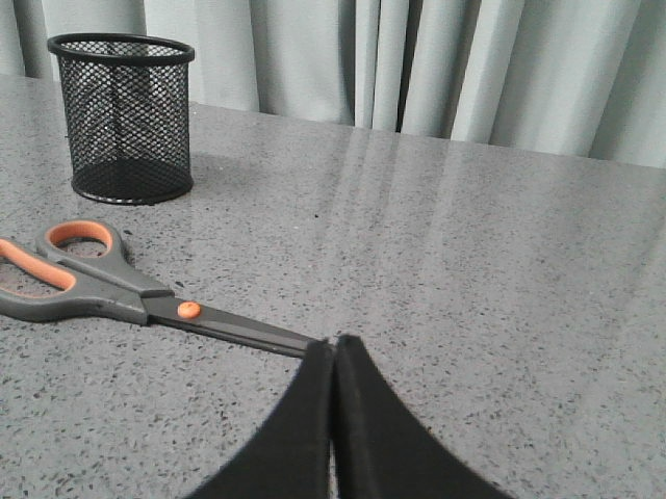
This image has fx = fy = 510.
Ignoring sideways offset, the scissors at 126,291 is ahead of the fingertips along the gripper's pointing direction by 12.2 centimeters.
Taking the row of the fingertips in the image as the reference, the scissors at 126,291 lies above it.
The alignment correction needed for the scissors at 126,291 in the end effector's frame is 9.9 centimeters to the left and 3.8 centimeters down.
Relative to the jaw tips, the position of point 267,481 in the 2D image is lower.
